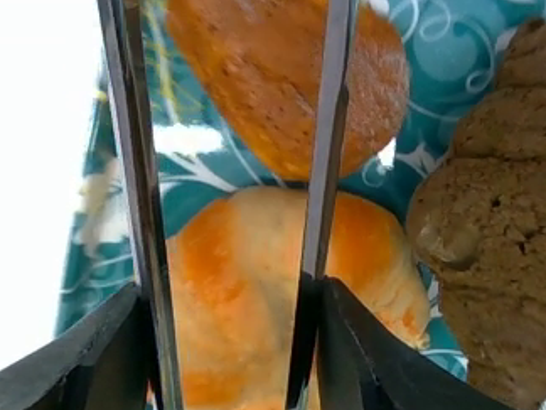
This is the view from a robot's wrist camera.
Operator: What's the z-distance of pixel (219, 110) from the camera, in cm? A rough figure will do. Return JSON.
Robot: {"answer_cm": 22}
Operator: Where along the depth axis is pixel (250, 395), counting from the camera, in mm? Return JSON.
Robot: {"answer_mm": 225}
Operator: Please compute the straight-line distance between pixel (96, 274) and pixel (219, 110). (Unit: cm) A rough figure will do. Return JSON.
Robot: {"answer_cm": 9}
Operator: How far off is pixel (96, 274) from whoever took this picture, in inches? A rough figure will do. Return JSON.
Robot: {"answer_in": 10}
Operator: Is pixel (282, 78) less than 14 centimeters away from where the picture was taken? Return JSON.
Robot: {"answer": false}
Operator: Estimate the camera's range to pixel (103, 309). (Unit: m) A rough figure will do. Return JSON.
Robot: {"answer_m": 0.12}
